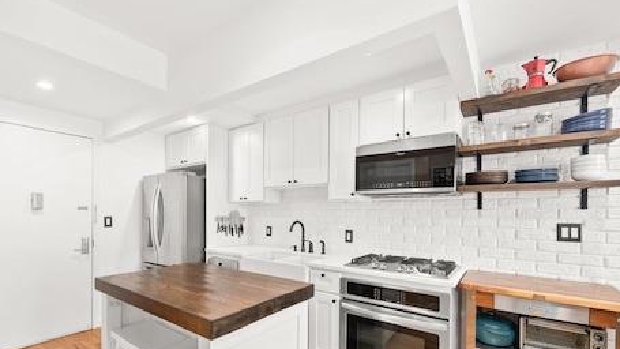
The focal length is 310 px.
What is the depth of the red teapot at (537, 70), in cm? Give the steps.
Endpoints: (521, 65), (557, 65)
True span ≈ 23.8 cm
Apparent span = 557 − 521 = 36 px
Distance from the camera = focal length × true span / apparent span = 310 × 23.8 / 36 = 204.9 cm
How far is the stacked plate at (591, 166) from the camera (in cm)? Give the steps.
Endpoints: (569, 167), (607, 167)
True span ≈ 23.4 cm
Apparent span = 607 − 569 = 38 px
Distance from the camera = focal length × true span / apparent span = 310 × 23.4 / 38 = 190.9 cm
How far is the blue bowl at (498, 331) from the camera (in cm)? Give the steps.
Endpoints: (475, 330), (516, 330)
True span ≈ 26.9 cm
Apparent span = 516 − 475 = 41 px
Distance from the camera = focal length × true span / apparent span = 310 × 26.9 / 41 = 203.4 cm
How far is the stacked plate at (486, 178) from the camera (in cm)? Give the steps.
Endpoints: (464, 178), (508, 176)
True span ≈ 31.8 cm
Apparent span = √((508 − 464)² + (178 − 176)²) = 44 px
Distance from the camera = focal length × true span / apparent span = 310 × 31.8 / 44 = 224.0 cm
